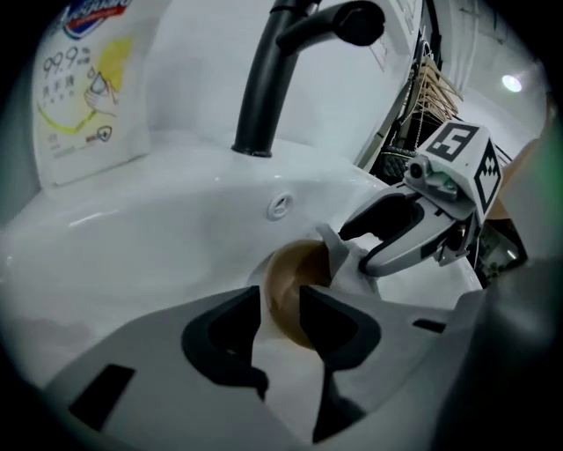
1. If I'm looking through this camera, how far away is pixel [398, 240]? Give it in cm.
The camera is 9.4 cm from pixel [398, 240].
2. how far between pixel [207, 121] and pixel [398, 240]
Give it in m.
Roughly 0.259 m.
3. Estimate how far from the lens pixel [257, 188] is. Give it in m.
That's 0.093 m.
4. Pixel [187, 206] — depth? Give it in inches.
Somewhere near 2.5 in.
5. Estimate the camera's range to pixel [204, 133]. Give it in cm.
I'd say 13.3 cm.
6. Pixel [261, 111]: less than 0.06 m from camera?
no
